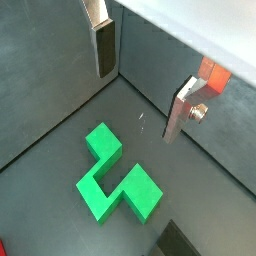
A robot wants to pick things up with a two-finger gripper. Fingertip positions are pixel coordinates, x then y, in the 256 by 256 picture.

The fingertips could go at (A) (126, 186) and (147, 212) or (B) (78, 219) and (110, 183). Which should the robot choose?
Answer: B

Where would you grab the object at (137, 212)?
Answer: [[83, 214], [105, 188]]

